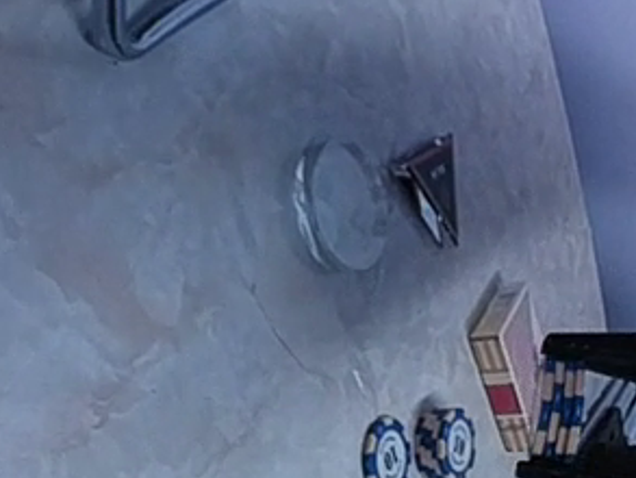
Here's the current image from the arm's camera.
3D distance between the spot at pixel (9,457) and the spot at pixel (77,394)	3.1 centimeters.
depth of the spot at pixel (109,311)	24.0 centimeters.
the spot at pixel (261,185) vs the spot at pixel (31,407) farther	The spot at pixel (261,185).
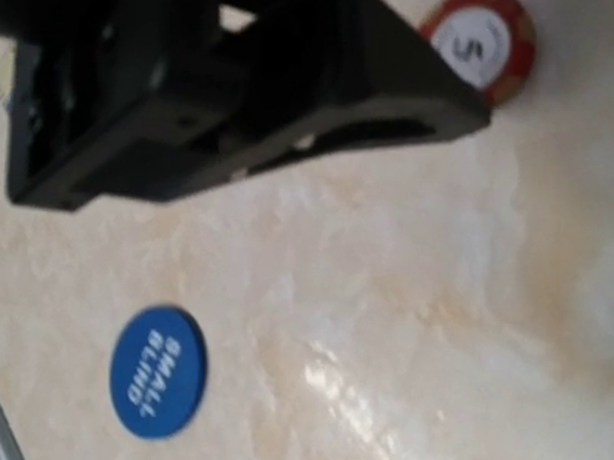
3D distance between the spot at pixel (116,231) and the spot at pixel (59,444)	9.2 centimeters.
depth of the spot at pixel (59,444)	29.6 centimeters.
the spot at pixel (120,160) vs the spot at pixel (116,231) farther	The spot at pixel (116,231).
